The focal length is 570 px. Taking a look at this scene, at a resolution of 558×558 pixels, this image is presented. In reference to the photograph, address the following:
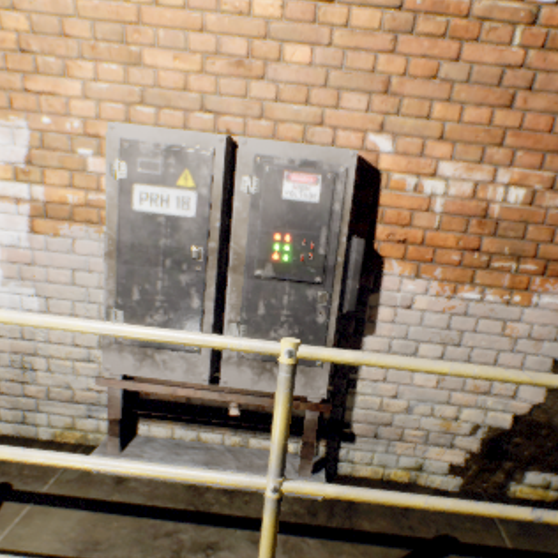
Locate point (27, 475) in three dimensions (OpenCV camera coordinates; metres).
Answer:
(-1.40, 1.11, 3.13)

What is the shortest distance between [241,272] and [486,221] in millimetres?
1358

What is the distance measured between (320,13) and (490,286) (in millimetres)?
1669

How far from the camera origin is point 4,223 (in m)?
3.31

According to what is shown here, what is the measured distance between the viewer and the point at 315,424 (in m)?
3.08

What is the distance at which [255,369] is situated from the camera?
9.95 ft

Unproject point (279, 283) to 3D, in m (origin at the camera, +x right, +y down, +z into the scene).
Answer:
(0.01, 0.04, 2.93)

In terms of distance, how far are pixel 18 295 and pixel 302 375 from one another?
174 centimetres

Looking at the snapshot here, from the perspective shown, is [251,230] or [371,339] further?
[371,339]

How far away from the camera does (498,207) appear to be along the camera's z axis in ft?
9.97

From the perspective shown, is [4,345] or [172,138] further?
[4,345]

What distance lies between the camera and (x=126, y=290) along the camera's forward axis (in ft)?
9.84

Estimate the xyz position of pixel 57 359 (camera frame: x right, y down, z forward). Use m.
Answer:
(-1.33, 0.50, 3.45)

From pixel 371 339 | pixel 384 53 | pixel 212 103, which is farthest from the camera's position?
pixel 371 339

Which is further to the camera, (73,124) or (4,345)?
(4,345)

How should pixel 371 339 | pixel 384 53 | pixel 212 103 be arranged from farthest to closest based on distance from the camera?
1. pixel 371 339
2. pixel 212 103
3. pixel 384 53

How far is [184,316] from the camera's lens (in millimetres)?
2999

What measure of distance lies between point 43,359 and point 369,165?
2.23 m

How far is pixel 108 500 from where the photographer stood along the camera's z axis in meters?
2.96

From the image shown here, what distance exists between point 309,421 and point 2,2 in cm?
261

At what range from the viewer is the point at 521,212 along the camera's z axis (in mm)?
3035

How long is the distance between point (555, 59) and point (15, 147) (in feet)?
9.22

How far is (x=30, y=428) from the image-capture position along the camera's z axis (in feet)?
11.6
